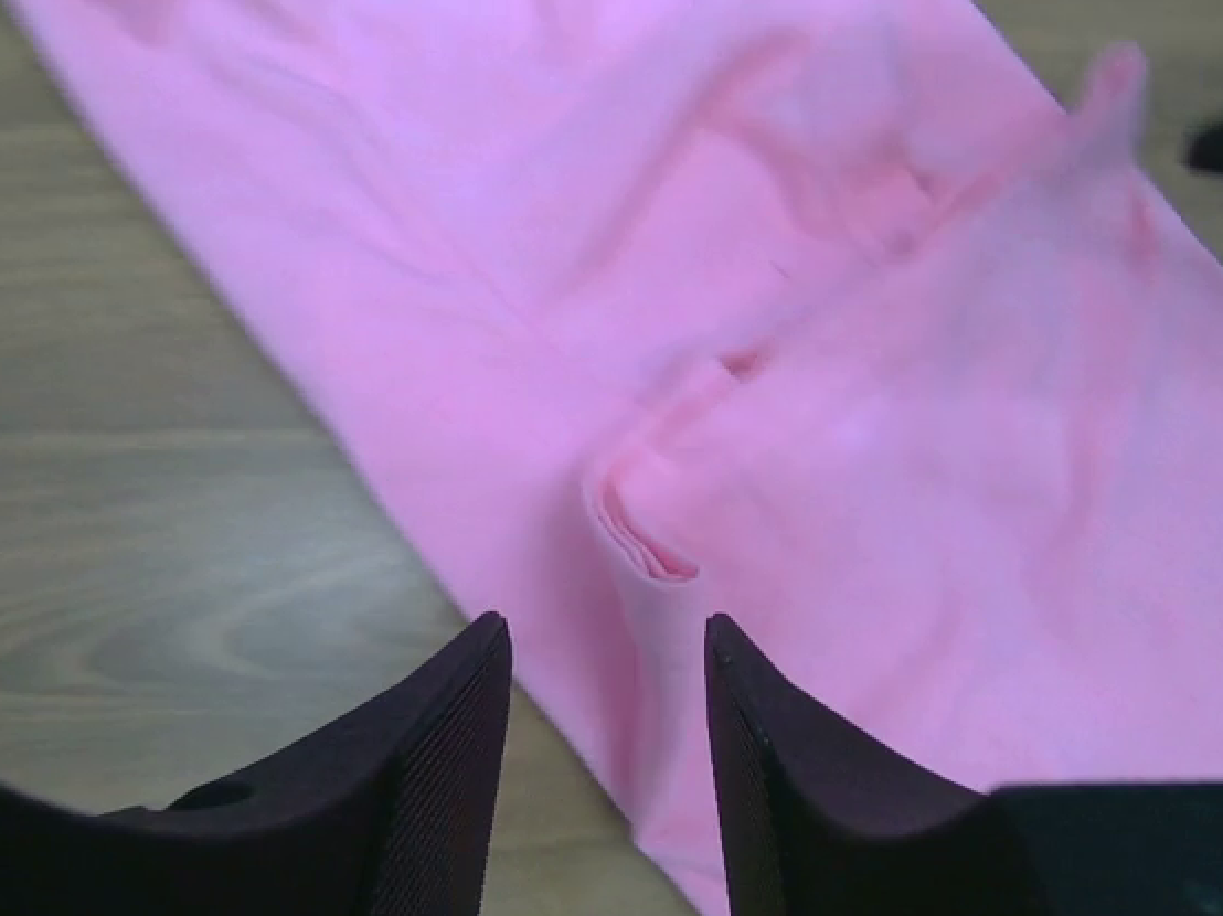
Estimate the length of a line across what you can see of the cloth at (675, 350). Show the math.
Physical size ~ 23.8 cm
Endpoints: (418, 548), (1031, 79)
Size in the image = sqrt((1031 - 418)**2 + (548 - 79)**2) = 772 px
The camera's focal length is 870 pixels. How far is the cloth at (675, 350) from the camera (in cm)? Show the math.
Depth = focal length * physical size / size in the image = 870 * 23.8 / 772 = 26.8 cm
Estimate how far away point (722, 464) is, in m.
0.249
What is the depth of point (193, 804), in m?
0.071
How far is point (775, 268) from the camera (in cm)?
25.5
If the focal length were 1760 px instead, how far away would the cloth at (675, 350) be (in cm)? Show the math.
Depth = focal length * physical size / size in the image = 1760 * 23.8 / 772 = 54.3 cm
